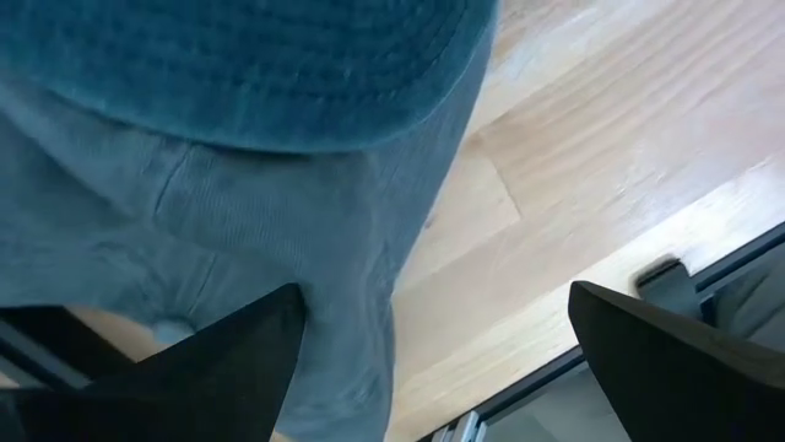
### how far to the cloth located at (x=162, y=225) from gripper tips in each direction
No need to be exact.
Looks like 65 millimeters to the left, 24 millimeters up and 10 millimeters back.

